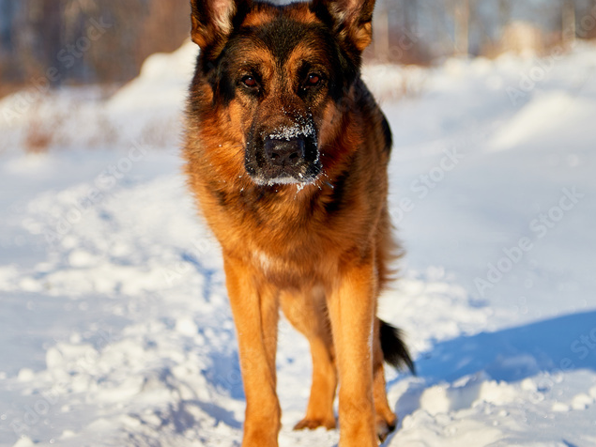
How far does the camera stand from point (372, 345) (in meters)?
3.20

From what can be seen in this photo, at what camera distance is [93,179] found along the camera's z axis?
10.7 metres

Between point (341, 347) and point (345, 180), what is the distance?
29.3 inches

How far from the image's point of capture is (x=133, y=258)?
6.45m

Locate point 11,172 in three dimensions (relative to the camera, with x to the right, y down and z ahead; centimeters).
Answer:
(-474, -85, 1157)

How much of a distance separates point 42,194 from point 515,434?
315 inches

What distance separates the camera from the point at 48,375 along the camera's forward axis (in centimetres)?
386

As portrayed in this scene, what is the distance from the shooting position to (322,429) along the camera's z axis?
11.9ft

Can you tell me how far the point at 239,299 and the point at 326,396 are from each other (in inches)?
34.9

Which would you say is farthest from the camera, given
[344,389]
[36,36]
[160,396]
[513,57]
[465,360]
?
[36,36]

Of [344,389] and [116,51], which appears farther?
[116,51]

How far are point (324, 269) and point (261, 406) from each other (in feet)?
2.18

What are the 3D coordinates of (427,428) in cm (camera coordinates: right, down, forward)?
(57, 91, 307)

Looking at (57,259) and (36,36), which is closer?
(57,259)

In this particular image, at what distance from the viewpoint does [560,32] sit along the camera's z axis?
4517cm

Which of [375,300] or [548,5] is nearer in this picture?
[375,300]

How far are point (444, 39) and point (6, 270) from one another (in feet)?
129

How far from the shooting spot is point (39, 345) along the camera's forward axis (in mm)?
4295

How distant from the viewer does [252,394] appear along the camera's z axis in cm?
308

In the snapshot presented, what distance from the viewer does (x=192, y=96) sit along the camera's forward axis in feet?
11.3

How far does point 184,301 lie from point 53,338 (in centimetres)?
122

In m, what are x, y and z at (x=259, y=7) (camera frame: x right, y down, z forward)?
(-0.18, -1.03, 3.32)

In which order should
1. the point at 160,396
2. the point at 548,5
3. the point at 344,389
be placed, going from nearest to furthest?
the point at 344,389 → the point at 160,396 → the point at 548,5
